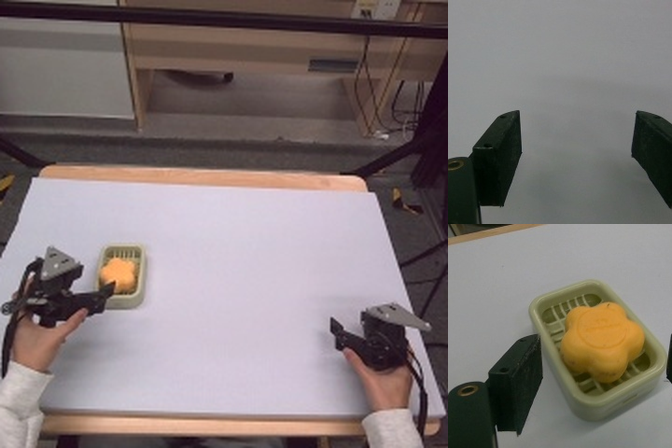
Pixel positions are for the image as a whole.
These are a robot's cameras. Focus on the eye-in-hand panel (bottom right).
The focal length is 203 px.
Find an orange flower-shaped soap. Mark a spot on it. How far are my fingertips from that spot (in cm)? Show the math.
Where the fingertips would meet: at (600, 349), depth ≈ 11.4 cm
Orange flower-shaped soap: at (602, 341), depth ≈ 14.3 cm
Ahead = object depth - fingertip depth = 14.3 - 11.4 = 2.9 cm
Right of the fingertips ≈ 0.4 cm
Down from the fingertips ≈ -0.4 cm
Distance = √(ahead² + right² + down²) = √(2.9² + 0.4² + (-0.4)²) = 3.0 cm
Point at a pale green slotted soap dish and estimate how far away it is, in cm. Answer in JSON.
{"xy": [605, 403], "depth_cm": 13.9}
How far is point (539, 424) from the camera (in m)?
0.16
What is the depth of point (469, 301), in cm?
23.7
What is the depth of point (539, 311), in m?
0.19
